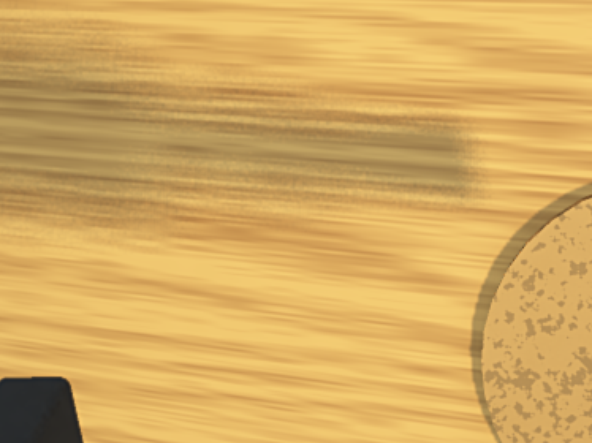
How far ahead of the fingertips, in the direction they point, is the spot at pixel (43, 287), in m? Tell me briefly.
0.107 m more.
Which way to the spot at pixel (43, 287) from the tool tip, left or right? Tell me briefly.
Left, no doubt.
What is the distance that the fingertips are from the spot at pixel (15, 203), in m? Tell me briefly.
About 0.161 m from the spot at pixel (15, 203).
